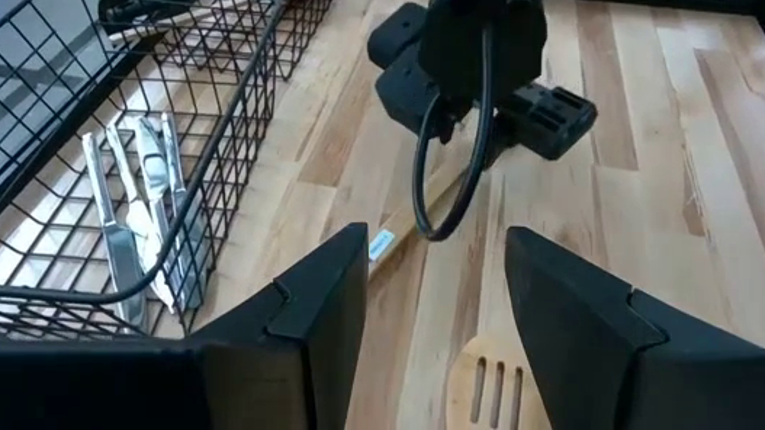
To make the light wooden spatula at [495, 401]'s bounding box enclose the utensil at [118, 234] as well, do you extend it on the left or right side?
Left.
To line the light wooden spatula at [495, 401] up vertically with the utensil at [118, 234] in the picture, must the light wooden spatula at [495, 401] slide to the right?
No.
